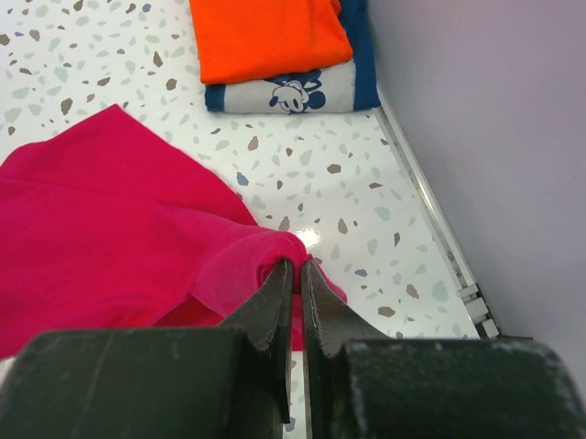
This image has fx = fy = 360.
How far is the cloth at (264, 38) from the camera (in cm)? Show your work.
Actual size ≈ 19.1 cm
Edge pixels: (197, 42), (344, 34)
Size in pixels = √((344 − 197)² + (42 − 34)²) = 147 px
Depth = focal length × actual size / size in pixels = 360 × 19.1 / 147 = 46.8 cm
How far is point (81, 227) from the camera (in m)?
0.423
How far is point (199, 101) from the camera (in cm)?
49.4
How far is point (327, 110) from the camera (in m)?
0.489
